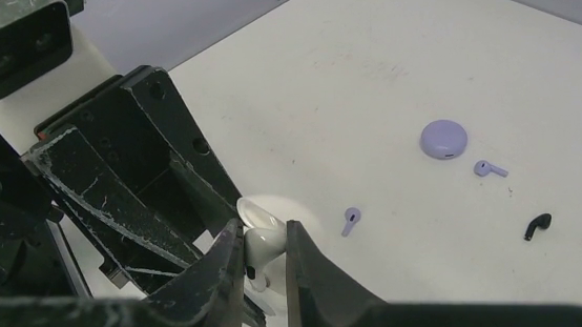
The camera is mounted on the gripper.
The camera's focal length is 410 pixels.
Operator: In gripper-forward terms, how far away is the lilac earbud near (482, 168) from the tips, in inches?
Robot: 8.1 in
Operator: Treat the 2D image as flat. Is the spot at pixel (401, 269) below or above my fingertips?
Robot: below
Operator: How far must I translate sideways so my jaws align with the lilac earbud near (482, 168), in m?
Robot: 0.227 m right
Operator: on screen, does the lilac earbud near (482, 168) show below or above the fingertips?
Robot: above
